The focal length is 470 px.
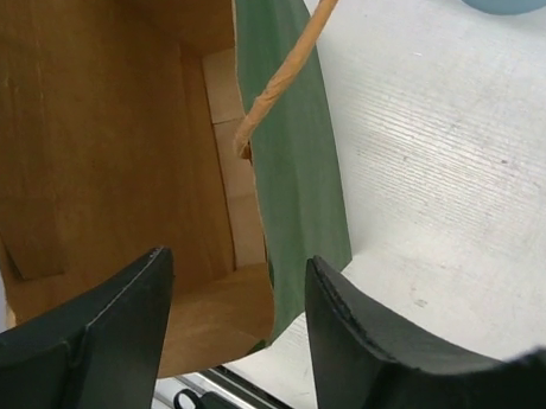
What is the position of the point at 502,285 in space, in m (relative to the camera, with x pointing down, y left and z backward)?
(0.064, -0.181, -0.374)

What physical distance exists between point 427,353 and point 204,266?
12.01 inches

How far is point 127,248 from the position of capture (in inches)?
10.83

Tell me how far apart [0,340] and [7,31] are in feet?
0.614

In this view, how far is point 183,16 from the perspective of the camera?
349mm

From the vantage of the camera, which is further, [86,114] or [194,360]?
[86,114]

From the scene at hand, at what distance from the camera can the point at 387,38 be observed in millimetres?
400

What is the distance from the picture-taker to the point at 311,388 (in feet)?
1.361

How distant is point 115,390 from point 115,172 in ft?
0.674

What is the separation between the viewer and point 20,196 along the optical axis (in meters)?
0.201

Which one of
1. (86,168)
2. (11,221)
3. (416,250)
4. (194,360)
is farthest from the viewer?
(416,250)

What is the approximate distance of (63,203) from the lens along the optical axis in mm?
229

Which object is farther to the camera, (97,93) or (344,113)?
(344,113)

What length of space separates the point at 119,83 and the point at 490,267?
0.312m

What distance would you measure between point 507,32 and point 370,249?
204mm

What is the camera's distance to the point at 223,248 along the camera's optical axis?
15.99 inches

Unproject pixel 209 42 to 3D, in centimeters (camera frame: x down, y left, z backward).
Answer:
(-14.2, 5.6, -40.7)

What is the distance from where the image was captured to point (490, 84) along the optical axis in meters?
0.378

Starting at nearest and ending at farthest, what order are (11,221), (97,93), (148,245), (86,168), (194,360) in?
(194,360)
(11,221)
(86,168)
(97,93)
(148,245)

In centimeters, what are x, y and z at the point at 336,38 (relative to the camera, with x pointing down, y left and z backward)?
(-14.6, -5.5, -41.2)

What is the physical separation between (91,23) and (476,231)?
32.0 centimetres

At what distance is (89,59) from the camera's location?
0.273 metres
